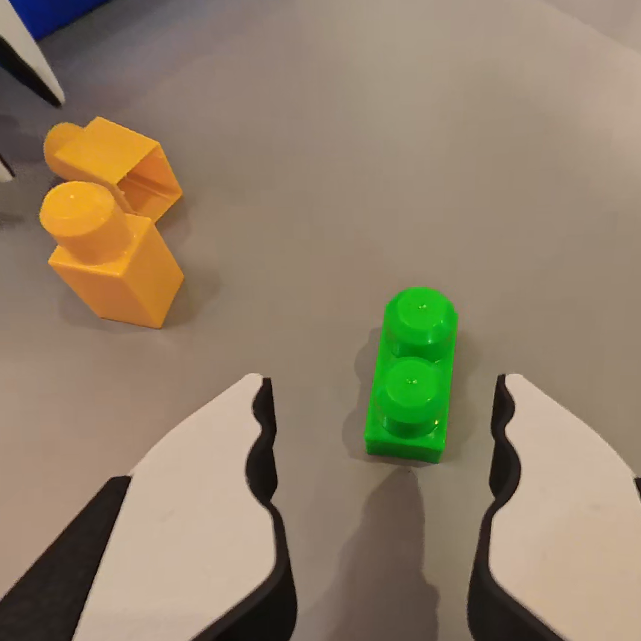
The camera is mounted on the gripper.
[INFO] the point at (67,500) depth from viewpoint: 20cm.
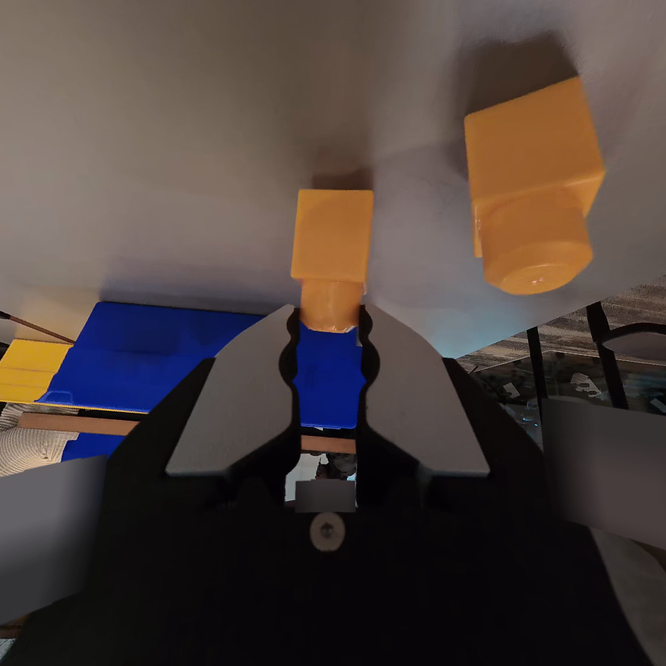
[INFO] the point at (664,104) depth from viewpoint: 9cm.
